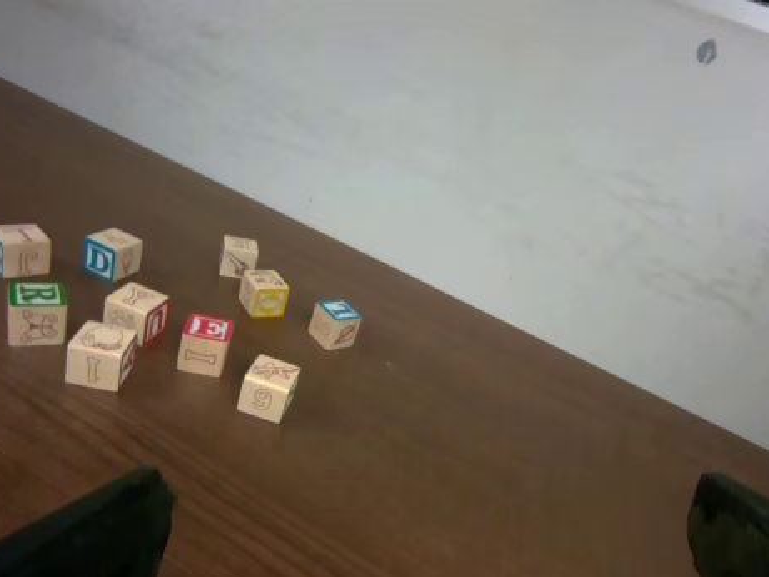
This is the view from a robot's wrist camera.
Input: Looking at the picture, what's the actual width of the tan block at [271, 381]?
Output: approximately 3.3 centimeters
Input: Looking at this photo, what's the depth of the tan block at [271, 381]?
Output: approximately 35.4 centimeters
